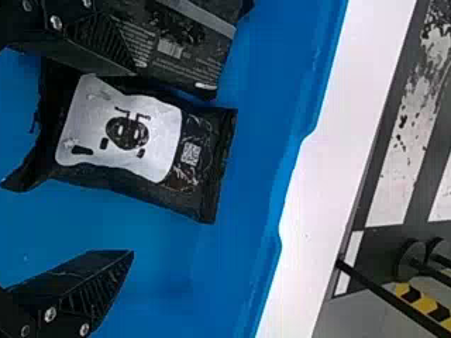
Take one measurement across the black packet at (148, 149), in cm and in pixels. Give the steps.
True size ~ 12.1 cm
Endpoints: (40, 128), (224, 164)
Apparent size = sqrt((224 - 40)**2 + (164 - 128)**2) = 187 px
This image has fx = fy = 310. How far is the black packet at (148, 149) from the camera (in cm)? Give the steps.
Distance from the camera = focal length * true size / apparent size = 310 * 12.1 / 187 = 20.1 cm
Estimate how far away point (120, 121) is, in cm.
18.5
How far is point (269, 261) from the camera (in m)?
0.229
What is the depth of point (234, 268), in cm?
24.6
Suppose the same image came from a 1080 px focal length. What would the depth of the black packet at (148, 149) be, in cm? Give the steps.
Distance from the camera = focal length * true size / apparent size = 1080 * 12.1 / 187 = 69.9 cm
